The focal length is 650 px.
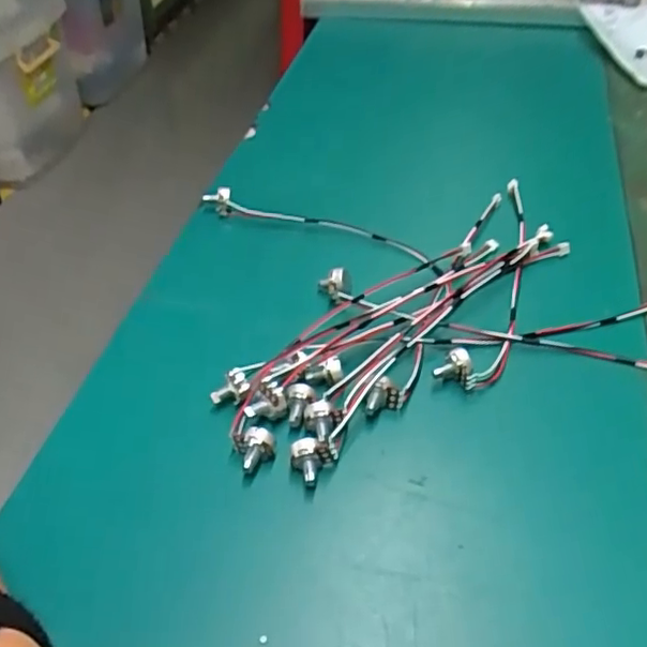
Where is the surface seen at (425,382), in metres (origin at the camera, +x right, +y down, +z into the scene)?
(0.056, 0.032, 0.354)

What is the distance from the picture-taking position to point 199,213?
0.479 m

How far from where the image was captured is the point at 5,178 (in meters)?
1.704

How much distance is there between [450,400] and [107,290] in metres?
1.576

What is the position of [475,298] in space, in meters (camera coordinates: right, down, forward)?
(0.095, -0.016, 0.409)

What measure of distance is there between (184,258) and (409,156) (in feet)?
1.561

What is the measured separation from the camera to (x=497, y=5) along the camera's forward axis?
691mm

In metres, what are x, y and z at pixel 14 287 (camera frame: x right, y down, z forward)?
(-0.756, -0.088, 1.594)

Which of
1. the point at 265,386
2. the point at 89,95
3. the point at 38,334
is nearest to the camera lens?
the point at 265,386

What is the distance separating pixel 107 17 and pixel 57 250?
75.8cm

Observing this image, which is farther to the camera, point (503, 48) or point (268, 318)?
point (503, 48)

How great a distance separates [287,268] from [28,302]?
4.496ft

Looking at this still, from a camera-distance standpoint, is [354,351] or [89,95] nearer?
[354,351]

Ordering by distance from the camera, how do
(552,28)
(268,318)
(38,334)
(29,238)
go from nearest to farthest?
(268,318) < (552,28) < (38,334) < (29,238)

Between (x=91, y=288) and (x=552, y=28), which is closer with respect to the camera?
(x=552, y=28)

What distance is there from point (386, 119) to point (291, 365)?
51.8cm

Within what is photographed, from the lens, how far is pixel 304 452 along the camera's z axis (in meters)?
0.307

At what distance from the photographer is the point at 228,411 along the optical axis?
13.69 inches

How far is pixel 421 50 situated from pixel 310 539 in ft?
1.892

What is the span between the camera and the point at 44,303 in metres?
1.619

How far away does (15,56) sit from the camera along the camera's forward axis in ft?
5.110

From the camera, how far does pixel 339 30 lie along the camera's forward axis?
714 mm

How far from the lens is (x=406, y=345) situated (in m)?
0.358
